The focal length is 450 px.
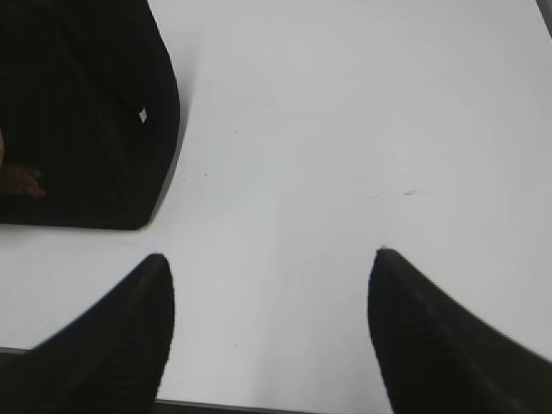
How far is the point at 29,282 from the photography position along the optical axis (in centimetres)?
36.9

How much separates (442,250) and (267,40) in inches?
11.83

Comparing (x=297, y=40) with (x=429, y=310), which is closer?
(x=429, y=310)

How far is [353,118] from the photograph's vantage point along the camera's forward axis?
45.6 cm

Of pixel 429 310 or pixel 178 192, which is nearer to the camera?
pixel 429 310

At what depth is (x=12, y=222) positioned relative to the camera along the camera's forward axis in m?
0.390

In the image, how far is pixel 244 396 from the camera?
326 millimetres

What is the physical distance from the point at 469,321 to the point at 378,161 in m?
0.352

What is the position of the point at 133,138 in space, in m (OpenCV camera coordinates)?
(-0.120, -0.057, 0.382)

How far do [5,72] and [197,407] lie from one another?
0.842ft

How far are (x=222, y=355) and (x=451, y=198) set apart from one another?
0.782 feet

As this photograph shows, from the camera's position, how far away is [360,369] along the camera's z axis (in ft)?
1.099

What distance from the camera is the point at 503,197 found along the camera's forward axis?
0.408 m

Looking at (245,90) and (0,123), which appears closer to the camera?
(0,123)

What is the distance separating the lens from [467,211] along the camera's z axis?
0.401m

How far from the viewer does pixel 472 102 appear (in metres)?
0.465

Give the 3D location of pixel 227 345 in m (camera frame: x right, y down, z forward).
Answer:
(-0.036, 0.103, 0.344)

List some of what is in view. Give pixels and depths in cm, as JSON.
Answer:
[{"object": "black bag", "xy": [72, 109], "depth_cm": 32.2}]
